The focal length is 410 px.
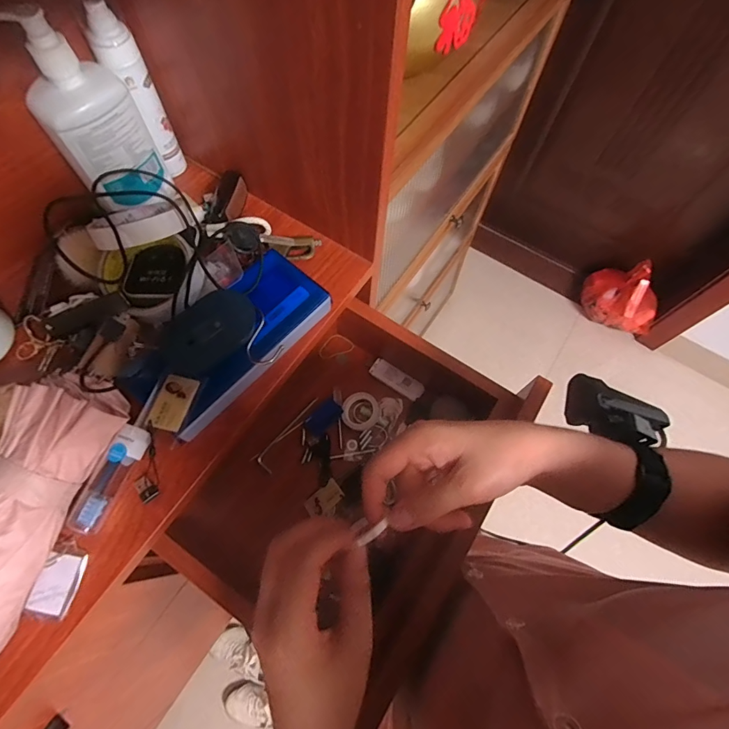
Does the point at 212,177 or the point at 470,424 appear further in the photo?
the point at 212,177

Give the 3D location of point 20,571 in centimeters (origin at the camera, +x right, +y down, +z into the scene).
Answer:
(-24.6, 14.8, 29.2)

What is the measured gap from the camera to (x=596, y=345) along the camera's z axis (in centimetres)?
171.6

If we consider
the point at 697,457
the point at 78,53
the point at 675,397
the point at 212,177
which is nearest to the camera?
the point at 697,457

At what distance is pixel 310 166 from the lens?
1.312 feet

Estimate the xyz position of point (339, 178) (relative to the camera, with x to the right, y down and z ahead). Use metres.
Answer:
(-0.024, -0.178, 0.388)

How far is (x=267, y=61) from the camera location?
33.3 centimetres

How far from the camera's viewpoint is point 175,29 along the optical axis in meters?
0.364

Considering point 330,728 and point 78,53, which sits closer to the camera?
point 330,728

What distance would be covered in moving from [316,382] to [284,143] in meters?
0.303

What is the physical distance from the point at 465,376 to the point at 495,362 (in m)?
1.123

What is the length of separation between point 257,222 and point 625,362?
1.758m

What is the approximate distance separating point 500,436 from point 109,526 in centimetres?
33.5

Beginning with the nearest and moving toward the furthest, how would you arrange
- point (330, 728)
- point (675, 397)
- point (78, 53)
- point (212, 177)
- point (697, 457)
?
point (330, 728)
point (697, 457)
point (78, 53)
point (212, 177)
point (675, 397)

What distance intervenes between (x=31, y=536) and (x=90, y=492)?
0.055 m

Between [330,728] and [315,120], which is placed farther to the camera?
[315,120]

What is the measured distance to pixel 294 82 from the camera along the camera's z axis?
1.092 feet

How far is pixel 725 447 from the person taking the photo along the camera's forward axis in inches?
69.56

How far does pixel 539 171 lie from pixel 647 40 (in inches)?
20.71

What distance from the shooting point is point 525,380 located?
159.6cm

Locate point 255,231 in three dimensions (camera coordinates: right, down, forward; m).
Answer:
(-0.121, -0.148, 0.453)

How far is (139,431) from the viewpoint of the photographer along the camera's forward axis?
0.362 meters

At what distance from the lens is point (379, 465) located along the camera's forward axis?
0.270 meters
